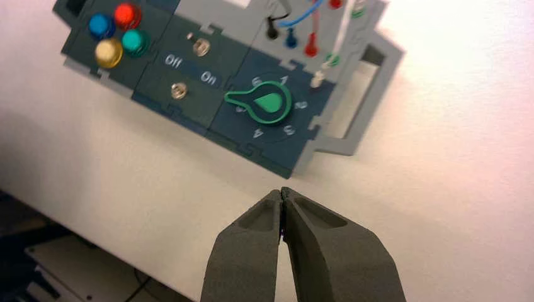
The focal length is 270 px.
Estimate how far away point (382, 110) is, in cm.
35.0
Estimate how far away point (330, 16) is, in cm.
28.0
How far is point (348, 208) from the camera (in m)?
0.35
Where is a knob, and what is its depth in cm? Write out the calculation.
Position in the image: (267, 102)
Edge pixels: (255, 87), (265, 123)
Size in pixels = √((265 - 255)² + (123 - 87)²) = 37 px
Actual size ≈ 3.7 cm
Depth = focal length · actual size / size in pixels = 270 · 3.7 / 37 = 27.0 cm
